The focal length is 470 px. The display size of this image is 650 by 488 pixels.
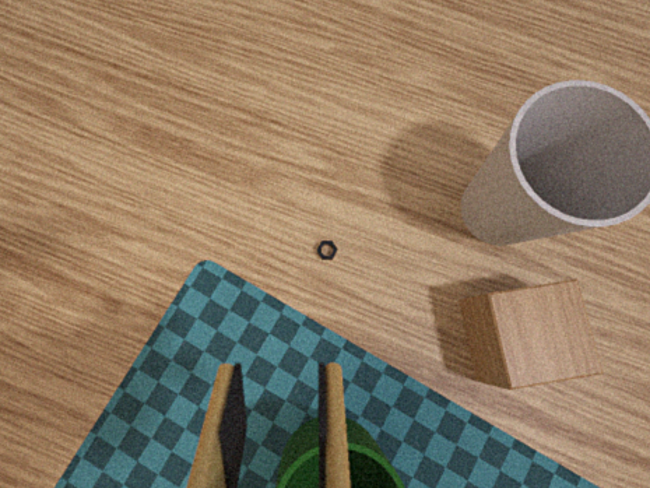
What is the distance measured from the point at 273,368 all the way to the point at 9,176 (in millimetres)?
235

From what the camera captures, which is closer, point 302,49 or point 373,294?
point 373,294

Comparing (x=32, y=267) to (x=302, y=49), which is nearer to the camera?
(x=32, y=267)

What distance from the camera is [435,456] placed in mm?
310

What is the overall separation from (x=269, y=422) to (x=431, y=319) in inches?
5.09

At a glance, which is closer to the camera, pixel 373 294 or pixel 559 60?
pixel 373 294

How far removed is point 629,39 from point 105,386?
0.47 m

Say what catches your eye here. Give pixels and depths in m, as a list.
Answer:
- cup (566, 165): 0.301 m
- nut (327, 244): 0.330 m
- cube (530, 336): 0.274 m

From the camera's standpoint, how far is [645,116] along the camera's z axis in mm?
243

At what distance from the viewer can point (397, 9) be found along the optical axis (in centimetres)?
37.5

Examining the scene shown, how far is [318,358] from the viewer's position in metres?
0.32

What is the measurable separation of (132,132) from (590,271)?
1.139ft

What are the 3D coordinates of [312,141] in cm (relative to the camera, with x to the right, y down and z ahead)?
(-0.9, -7.6, 35.0)

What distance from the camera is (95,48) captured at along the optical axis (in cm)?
35.7

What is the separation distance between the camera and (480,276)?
13.23 inches

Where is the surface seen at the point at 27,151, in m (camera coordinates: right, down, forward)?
(-0.218, -0.067, 0.339)

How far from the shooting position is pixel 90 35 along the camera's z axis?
359mm

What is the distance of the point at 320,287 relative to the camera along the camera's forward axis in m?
0.33
